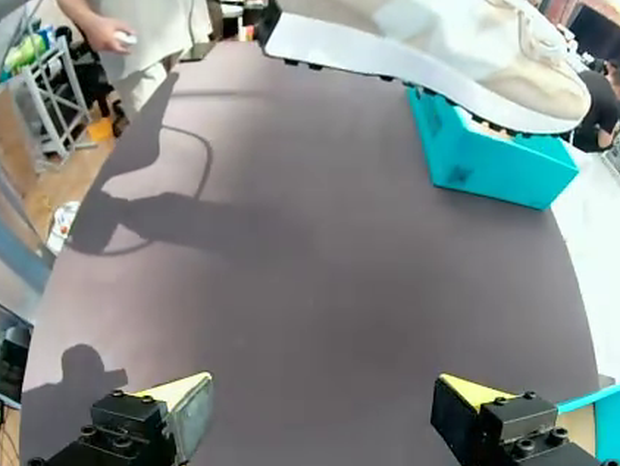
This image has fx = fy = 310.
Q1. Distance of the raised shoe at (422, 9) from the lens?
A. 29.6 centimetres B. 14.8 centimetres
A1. B.

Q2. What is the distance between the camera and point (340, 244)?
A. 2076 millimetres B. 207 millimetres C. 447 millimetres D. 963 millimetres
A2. C.

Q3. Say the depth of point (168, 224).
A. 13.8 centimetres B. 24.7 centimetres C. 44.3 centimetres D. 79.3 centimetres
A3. C.

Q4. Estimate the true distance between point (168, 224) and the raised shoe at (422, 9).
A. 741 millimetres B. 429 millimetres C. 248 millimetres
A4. B.

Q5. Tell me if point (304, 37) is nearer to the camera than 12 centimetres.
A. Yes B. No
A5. B.

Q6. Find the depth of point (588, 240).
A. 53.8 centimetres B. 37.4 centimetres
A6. A.

